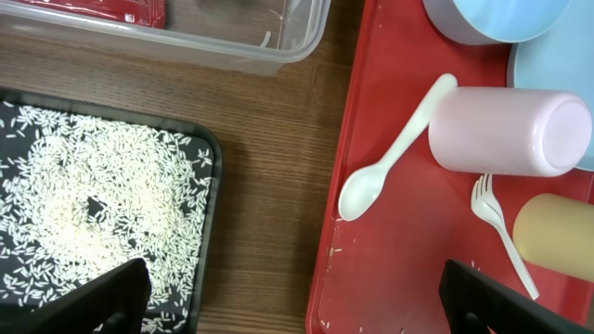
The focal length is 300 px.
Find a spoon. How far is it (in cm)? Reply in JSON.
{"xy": [364, 185], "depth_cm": 26.2}
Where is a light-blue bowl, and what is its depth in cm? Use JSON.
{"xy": [551, 60], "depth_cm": 28.7}
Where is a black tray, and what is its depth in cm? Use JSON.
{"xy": [19, 97], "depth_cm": 21.2}
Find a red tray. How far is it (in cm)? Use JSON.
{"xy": [374, 296], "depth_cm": 28.1}
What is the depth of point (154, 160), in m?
0.23
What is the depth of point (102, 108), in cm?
22.3
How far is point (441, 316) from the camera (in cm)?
29.7
